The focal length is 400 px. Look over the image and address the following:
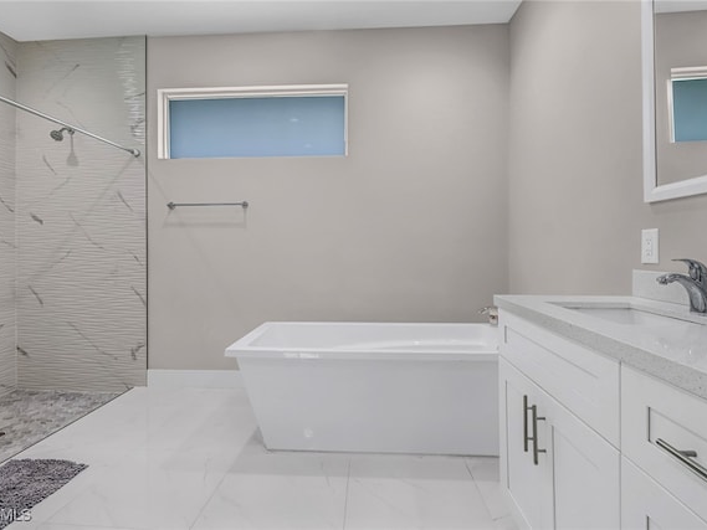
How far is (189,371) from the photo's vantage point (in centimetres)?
317

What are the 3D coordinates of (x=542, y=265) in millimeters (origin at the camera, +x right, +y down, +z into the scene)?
(1162, 0, 2519)

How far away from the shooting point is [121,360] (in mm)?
3158

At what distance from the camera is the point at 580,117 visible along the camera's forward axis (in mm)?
2051

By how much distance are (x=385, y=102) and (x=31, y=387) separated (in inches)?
141

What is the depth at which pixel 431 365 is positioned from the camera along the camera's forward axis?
2037 mm

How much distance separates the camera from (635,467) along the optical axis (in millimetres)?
785

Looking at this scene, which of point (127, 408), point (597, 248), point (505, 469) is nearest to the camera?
point (505, 469)

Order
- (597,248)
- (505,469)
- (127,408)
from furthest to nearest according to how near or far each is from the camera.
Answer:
(127,408) > (597,248) > (505,469)

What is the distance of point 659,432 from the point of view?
723 mm

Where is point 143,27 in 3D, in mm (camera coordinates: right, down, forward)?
(-1608, -1814, 3038)

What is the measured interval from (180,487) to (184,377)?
142 centimetres

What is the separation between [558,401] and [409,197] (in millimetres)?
2214

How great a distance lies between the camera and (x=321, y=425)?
7.07 feet

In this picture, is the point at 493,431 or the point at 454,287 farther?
the point at 454,287

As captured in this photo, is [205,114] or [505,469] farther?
[205,114]

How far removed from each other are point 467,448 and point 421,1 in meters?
2.87

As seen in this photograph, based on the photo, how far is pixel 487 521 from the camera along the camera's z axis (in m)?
1.65

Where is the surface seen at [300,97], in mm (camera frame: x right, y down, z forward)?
(-431, -1342, 3214)

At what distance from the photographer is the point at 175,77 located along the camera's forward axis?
3.17 m

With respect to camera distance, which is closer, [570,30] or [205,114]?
[570,30]

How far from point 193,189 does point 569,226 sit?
2.65 m

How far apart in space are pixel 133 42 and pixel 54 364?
263 cm
